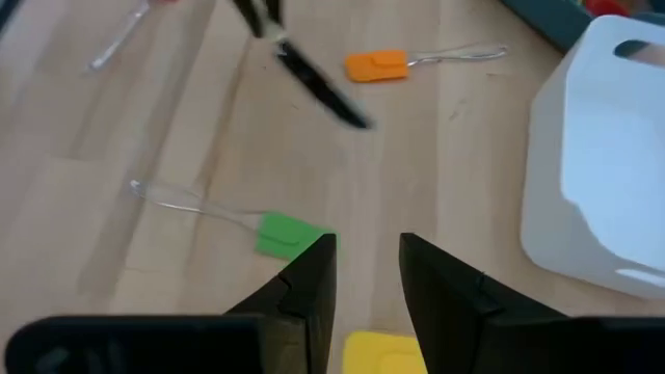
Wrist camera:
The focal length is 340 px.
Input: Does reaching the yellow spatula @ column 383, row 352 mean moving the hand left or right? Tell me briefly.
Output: It's right for the yellow spatula @ column 383, row 352.
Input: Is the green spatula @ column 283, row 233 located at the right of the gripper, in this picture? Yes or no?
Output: no
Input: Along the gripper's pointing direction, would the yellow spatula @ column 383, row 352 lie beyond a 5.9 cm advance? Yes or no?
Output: yes
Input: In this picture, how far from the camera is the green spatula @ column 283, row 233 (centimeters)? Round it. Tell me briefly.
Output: Somewhere near 26 cm.
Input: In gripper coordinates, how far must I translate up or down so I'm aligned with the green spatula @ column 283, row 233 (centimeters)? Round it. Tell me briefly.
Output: The gripper should go 7 cm down.
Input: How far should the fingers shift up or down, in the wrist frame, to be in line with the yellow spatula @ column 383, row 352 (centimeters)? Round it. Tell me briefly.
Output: Offset is 13 cm down.
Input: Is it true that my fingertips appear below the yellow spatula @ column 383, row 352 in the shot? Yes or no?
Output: No.
